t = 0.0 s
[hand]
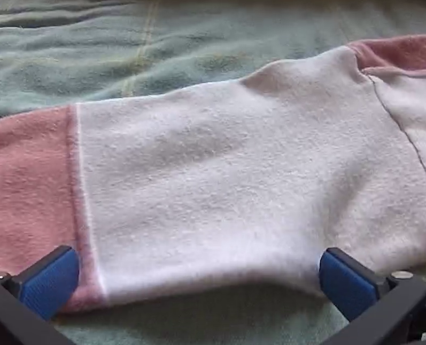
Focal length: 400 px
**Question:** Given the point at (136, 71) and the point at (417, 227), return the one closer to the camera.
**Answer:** point at (417, 227)

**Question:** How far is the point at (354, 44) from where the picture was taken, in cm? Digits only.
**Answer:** 25.2

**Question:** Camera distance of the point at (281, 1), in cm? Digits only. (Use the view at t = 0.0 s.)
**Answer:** 33.6

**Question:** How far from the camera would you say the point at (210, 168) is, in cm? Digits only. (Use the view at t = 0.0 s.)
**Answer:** 18.8

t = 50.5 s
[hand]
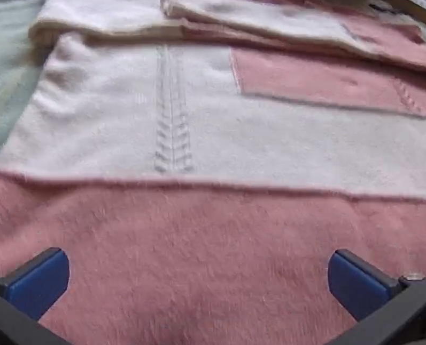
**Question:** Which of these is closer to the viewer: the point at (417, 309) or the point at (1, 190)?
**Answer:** point at (417, 309)

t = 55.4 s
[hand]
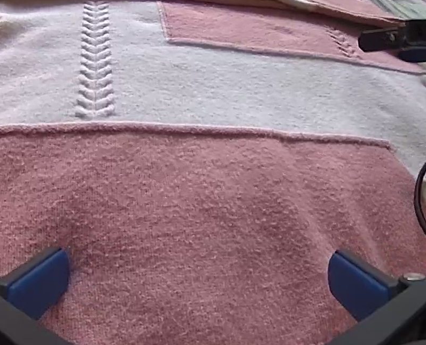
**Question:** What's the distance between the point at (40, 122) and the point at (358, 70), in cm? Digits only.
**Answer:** 26.5

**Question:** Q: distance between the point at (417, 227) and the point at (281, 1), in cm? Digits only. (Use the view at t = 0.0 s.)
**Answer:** 25.5

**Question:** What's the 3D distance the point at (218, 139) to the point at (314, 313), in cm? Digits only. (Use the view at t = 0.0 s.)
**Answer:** 10.0

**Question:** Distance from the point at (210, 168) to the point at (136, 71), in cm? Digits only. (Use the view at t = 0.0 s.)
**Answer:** 10.5

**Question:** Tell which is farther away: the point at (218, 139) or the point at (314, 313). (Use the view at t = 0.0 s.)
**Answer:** point at (218, 139)

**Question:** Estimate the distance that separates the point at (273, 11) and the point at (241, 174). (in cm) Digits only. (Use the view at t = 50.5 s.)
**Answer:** 27.7

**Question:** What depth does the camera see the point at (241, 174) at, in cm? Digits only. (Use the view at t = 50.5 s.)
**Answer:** 22.9

